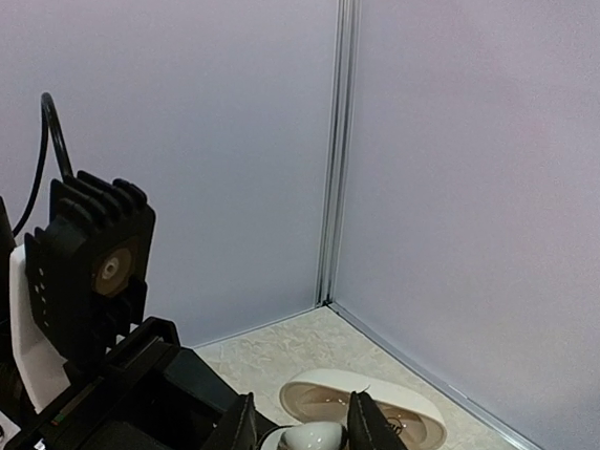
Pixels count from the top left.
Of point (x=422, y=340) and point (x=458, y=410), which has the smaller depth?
Point (x=458, y=410).
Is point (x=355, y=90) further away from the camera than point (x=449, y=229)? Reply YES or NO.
YES.
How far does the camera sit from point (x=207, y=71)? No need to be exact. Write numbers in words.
Fifty-four centimetres.
